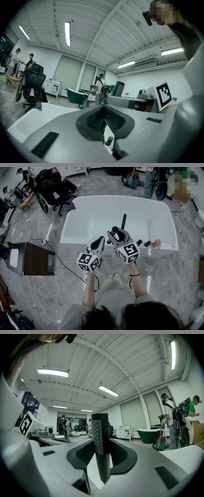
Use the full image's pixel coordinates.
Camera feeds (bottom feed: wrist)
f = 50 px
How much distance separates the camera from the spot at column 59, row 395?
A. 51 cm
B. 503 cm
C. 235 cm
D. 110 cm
C
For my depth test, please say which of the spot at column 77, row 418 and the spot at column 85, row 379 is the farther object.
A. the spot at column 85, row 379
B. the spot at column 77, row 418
B
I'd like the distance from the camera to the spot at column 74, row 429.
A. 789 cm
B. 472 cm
B
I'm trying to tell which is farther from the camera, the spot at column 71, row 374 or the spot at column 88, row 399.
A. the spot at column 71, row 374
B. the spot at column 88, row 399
B
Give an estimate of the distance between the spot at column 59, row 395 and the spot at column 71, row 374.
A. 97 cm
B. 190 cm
B
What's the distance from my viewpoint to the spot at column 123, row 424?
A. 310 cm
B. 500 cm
A
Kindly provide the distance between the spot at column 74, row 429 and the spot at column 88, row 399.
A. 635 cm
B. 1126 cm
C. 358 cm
C
